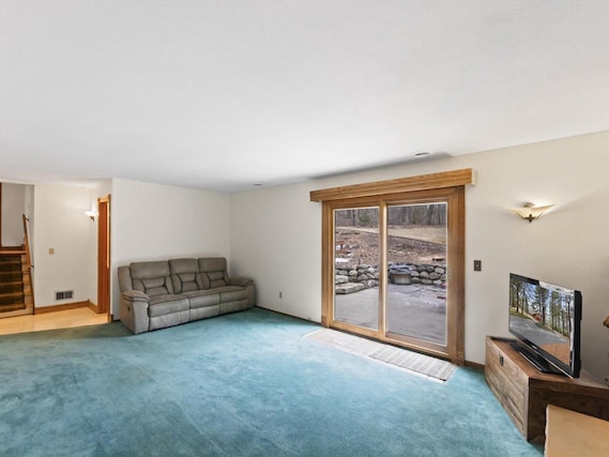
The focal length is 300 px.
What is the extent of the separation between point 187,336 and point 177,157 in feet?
8.39

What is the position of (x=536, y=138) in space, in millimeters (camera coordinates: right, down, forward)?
(2268, -883, 3009)

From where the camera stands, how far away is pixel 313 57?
5.26ft

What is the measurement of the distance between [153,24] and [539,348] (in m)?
3.52

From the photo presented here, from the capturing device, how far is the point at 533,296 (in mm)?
2718

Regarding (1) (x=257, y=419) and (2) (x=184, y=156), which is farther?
(2) (x=184, y=156)

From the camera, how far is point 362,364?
137 inches

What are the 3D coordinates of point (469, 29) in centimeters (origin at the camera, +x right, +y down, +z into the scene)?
(76, -93, 141)

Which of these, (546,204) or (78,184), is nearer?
(546,204)

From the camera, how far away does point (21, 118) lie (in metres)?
2.37

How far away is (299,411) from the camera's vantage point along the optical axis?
99.1 inches

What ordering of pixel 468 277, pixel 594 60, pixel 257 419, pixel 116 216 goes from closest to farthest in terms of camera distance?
pixel 594 60 → pixel 257 419 → pixel 468 277 → pixel 116 216

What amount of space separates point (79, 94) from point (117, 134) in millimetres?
865

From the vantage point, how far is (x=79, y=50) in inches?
59.1

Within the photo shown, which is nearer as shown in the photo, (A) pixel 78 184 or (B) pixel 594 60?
(B) pixel 594 60

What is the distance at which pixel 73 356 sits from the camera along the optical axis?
137 inches

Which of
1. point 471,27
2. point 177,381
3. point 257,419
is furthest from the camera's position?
point 177,381

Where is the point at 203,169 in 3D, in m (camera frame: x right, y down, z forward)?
(-1.49, -0.86, 4.30)

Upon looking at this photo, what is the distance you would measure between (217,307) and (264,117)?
3953 mm

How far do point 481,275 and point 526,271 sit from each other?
0.41 metres

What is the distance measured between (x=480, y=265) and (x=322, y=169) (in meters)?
2.33

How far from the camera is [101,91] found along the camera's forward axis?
1940 mm

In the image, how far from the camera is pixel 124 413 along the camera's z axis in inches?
94.2
